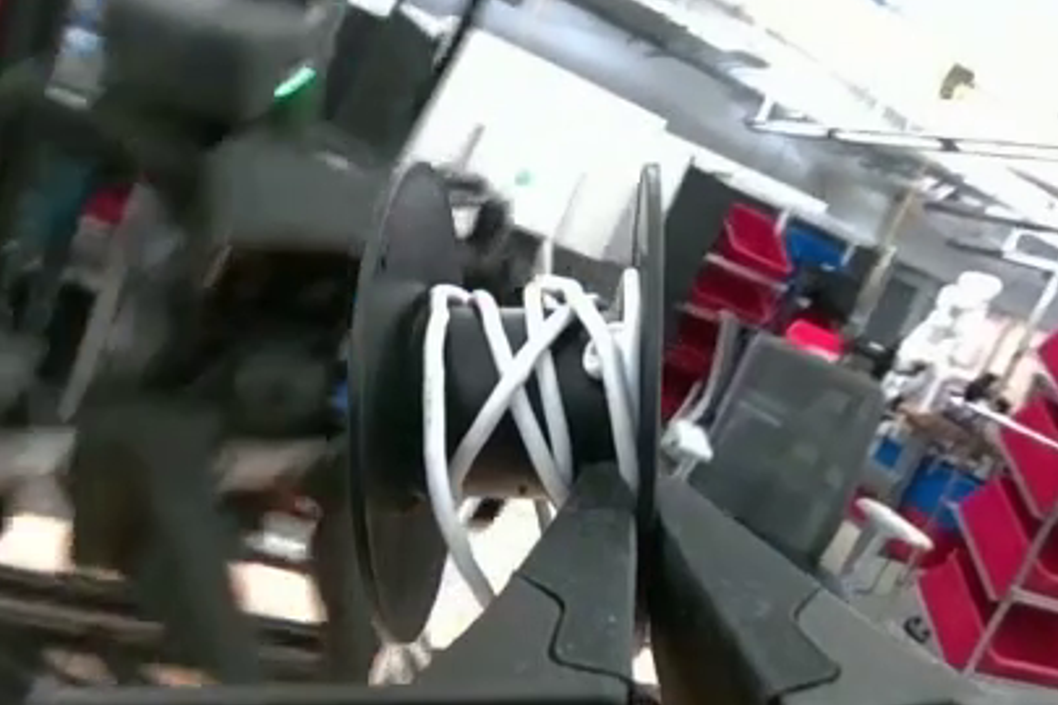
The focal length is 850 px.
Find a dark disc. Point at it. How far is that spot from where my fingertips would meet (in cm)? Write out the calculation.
Where the fingertips would meet: pixel (643, 509), depth ≈ 10.9 cm
Dark disc: pixel (414, 259), depth ≈ 12.2 cm
Forward = object depth − fingertip depth = 12.2 − 10.9 = 1.3 cm
Right of the fingertips ≈ -3.2 cm
Down from the fingertips ≈ -3.4 cm
Distance = √(forward² + right² + down²) = √(1.3² + (-3.2)² + (-3.4)²) = 4.8 cm
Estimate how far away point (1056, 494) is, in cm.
281.8
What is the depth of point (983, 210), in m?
5.479
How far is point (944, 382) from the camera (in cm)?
342.6
